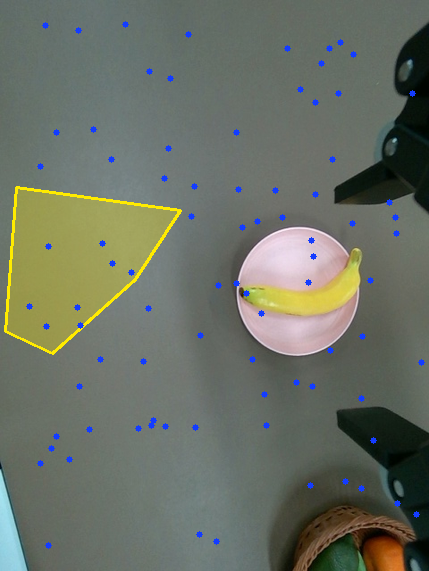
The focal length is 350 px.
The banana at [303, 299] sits 517 millimeters from the camera.
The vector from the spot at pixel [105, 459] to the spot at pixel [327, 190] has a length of 543 millimeters.
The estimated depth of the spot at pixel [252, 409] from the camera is 549 millimeters.
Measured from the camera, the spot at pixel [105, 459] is 516 millimeters away.
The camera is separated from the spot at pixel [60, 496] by 507 millimeters.
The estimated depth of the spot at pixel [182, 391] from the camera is 531 millimeters.
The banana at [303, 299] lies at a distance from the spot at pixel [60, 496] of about 465 millimeters.
